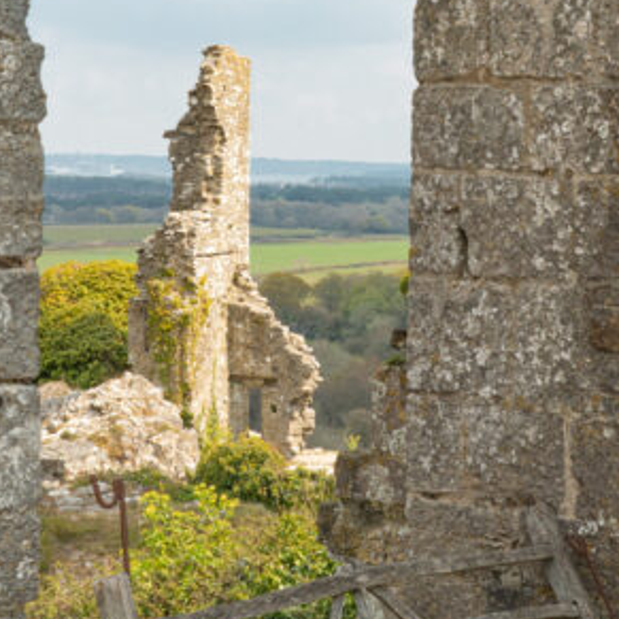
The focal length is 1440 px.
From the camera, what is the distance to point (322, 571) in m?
6.96

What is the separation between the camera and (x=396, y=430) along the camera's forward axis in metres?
5.45

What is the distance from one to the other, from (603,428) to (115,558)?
5630mm

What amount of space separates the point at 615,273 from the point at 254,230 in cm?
6608

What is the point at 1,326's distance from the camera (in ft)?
10.3

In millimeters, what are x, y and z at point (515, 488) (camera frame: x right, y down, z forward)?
(670, 578, 4728)

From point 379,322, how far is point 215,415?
20131 mm

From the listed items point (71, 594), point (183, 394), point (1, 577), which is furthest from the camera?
point (183, 394)

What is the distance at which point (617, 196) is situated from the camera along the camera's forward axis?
444cm

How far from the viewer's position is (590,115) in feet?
14.8

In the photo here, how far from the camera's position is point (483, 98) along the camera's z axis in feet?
15.5

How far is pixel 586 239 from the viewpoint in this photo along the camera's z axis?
4.52m

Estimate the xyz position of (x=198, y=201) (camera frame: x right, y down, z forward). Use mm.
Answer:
(-1422, -1395, 18461)

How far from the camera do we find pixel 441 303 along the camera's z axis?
4861 mm

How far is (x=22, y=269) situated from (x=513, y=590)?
2223mm

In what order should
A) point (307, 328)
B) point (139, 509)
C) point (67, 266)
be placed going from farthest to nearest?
point (307, 328) → point (67, 266) → point (139, 509)

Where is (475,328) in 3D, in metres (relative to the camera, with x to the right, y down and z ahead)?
(0.55, 0.06, 4.78)

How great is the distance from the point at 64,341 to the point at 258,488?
29.7ft

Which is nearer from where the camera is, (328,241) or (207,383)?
(207,383)

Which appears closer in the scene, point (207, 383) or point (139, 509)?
point (139, 509)

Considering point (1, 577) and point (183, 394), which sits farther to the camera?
point (183, 394)

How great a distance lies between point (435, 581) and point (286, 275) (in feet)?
115

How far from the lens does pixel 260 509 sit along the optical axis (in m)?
12.3
